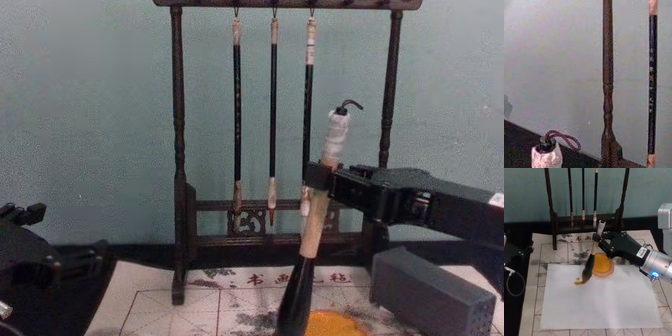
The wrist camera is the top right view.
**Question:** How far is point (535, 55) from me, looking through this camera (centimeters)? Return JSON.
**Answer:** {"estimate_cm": 70}

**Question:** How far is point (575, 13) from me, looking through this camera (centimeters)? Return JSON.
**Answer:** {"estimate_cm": 58}

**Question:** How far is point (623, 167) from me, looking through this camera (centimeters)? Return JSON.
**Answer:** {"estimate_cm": 40}

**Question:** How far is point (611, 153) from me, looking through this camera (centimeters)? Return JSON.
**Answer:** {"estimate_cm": 41}

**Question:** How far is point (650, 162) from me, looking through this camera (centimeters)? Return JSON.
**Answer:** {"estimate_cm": 36}

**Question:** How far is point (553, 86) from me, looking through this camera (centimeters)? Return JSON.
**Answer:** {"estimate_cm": 68}

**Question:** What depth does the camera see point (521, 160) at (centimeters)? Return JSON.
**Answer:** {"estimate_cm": 63}

